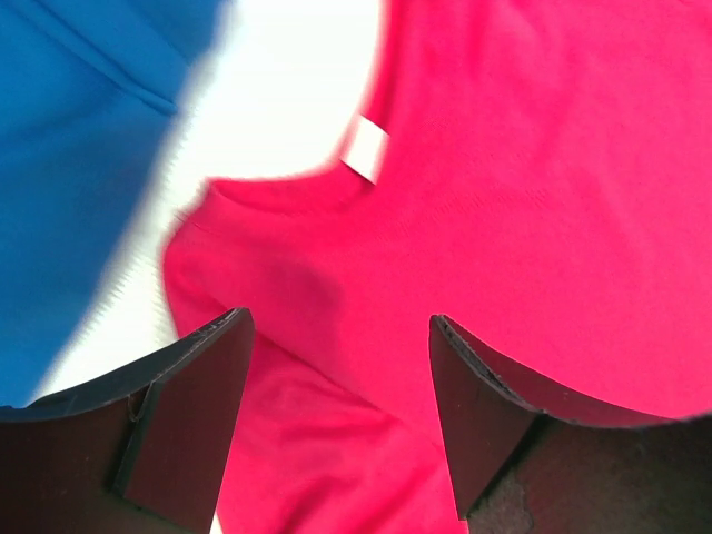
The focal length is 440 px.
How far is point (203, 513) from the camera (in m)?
0.11
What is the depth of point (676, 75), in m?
0.28
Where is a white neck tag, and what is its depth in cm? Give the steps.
Pixel: (365, 150)
Endpoints: (357, 172), (374, 124)
Span in the image = √((374 - 357)² + (172 - 124)²) = 51 px
True span ≈ 2.7 cm
Depth = focal length × true span / span in the image = 440 × 2.7 / 51 = 23.3 cm
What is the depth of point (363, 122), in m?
0.23
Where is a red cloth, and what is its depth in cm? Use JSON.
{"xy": [534, 200], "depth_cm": 26.2}
